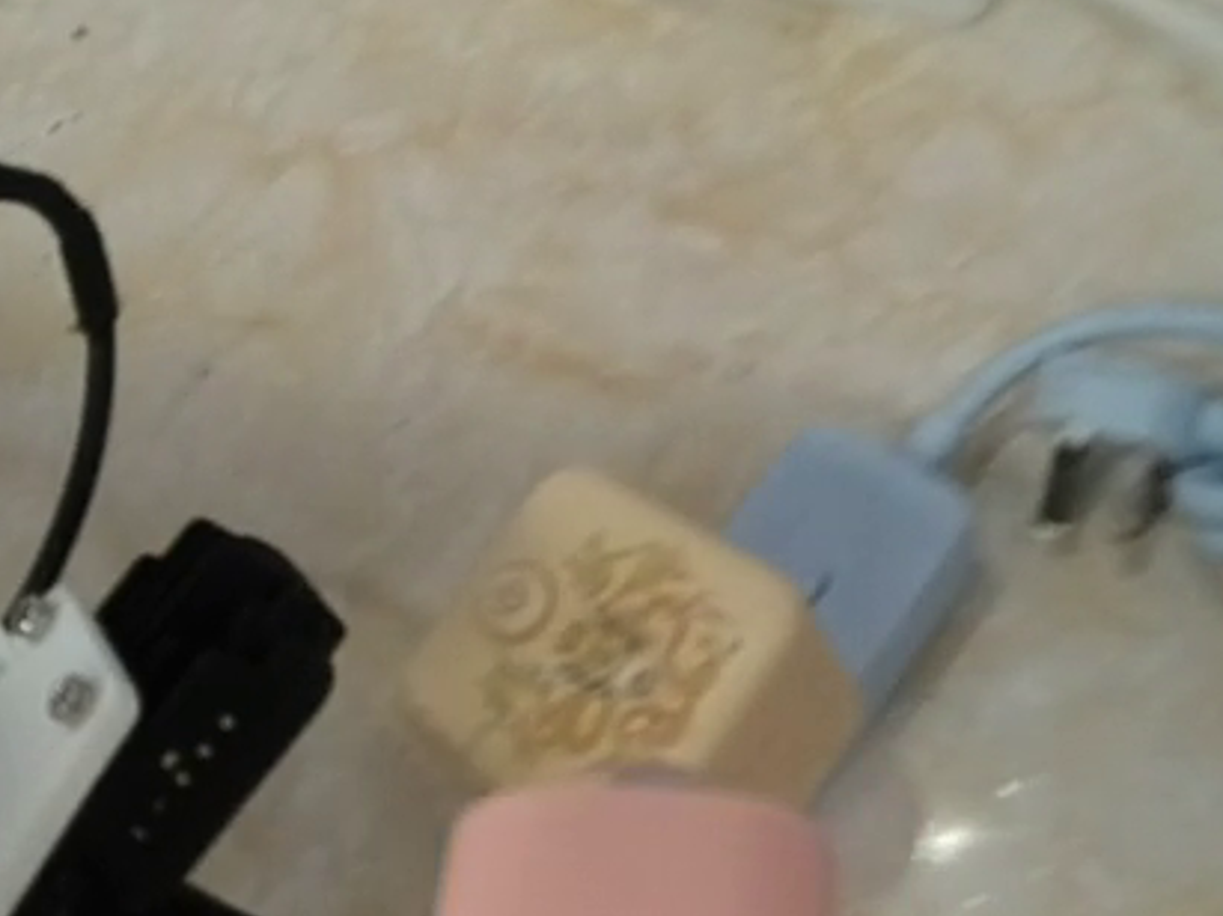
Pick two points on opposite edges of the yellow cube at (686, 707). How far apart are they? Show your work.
Real size ≈ 6.8 cm
Edge pixels: (471, 586), (819, 782)
Apparent size = √((819 − 471)² + (782 − 586)²) = 399 px
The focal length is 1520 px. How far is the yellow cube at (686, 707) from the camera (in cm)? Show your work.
Distance from the camera = focal length × real size / apparent size = 1520 × 6.8 / 399 = 25.9 cm
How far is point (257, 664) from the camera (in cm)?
20.6
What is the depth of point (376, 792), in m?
0.351
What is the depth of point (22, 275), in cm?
46.7
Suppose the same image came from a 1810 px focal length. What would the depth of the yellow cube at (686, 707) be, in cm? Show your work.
Distance from the camera = focal length × real size / apparent size = 1810 × 6.8 / 399 = 30.8 cm
